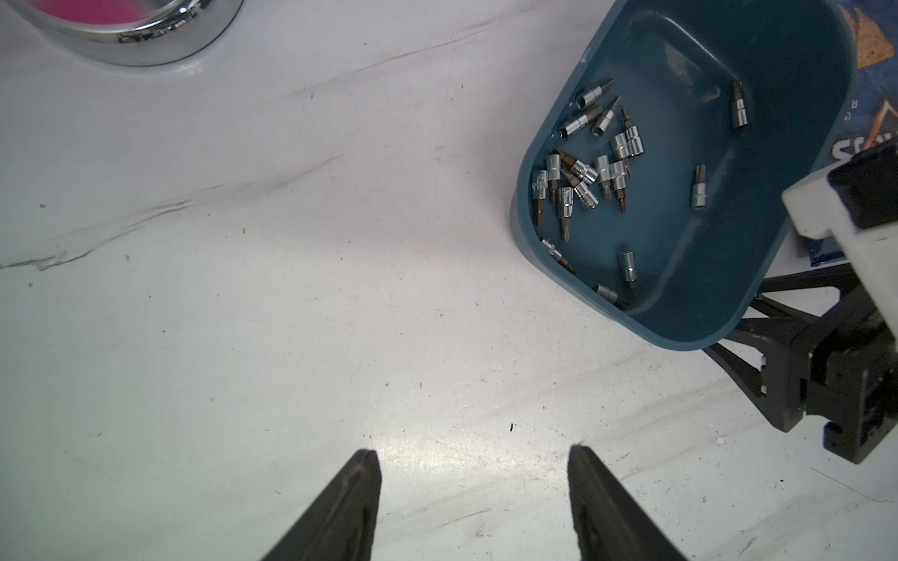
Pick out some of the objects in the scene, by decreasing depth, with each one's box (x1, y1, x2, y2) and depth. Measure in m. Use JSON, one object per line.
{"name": "silver screwdriver bit socket", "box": [731, 80, 749, 130], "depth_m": 0.260}
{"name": "silver screwdriver bit socket", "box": [691, 165, 707, 209], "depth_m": 0.256}
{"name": "silver screwdriver bit socket", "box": [621, 108, 644, 156], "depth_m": 0.248}
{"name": "silver screwdriver bit socket", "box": [594, 155, 612, 201], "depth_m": 0.245}
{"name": "silver screwdriver bit socket", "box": [563, 170, 599, 210], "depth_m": 0.243}
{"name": "silver screwdriver bit socket", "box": [559, 105, 603, 139], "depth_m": 0.241}
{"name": "silver screwdriver bit socket", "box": [576, 78, 614, 111], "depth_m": 0.241}

